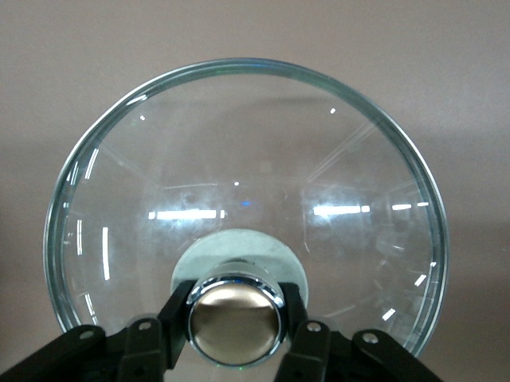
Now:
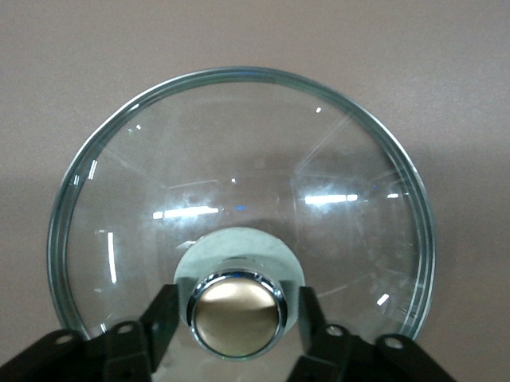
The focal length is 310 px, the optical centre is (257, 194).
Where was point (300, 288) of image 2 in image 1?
on the gripper
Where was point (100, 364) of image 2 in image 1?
on the gripper
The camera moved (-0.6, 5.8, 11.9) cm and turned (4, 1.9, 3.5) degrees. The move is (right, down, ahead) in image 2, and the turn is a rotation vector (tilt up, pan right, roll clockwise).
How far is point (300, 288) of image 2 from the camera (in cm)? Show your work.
In image 1: it moves with the camera, so can't triangulate
Depth by eye ≈ 15.4 cm
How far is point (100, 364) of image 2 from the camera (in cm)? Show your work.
In image 1: it moves with the camera, so can't triangulate
Depth by eye ≈ 10.2 cm
